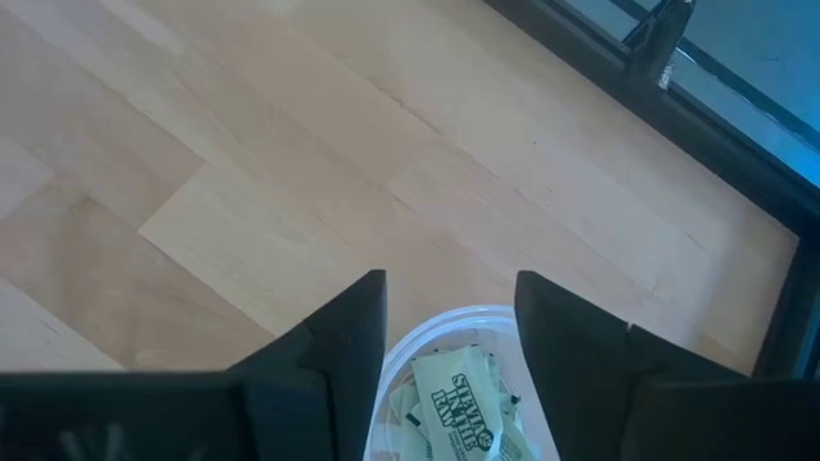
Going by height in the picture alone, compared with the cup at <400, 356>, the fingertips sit higher.
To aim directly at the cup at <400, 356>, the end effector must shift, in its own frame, down.
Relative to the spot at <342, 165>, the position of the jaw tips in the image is lower.
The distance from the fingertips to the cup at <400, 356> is 2.1 inches.
